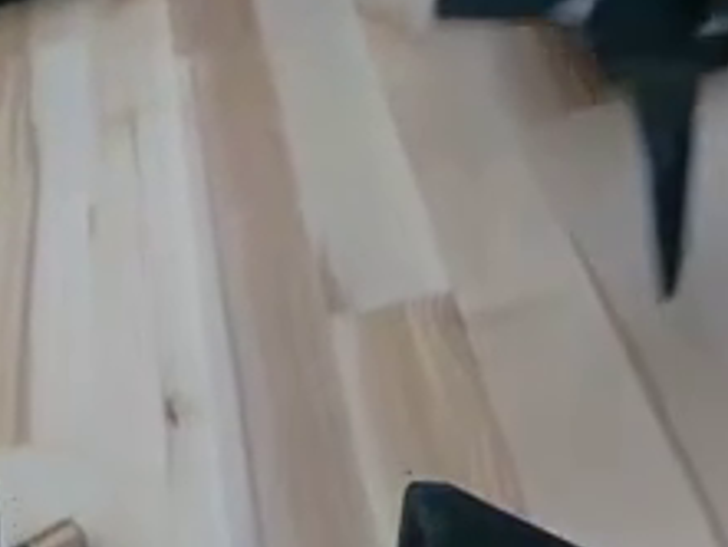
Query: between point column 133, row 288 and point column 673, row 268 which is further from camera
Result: point column 133, row 288
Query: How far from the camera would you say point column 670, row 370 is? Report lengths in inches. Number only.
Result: 13.9
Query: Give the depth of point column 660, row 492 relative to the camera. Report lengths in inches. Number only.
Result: 12.7
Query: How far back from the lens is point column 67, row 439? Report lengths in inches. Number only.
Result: 14.1
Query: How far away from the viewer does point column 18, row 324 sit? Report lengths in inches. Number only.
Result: 15.9
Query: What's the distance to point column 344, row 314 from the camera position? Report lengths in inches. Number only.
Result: 15.2
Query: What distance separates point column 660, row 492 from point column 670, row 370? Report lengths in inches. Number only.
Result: 1.8
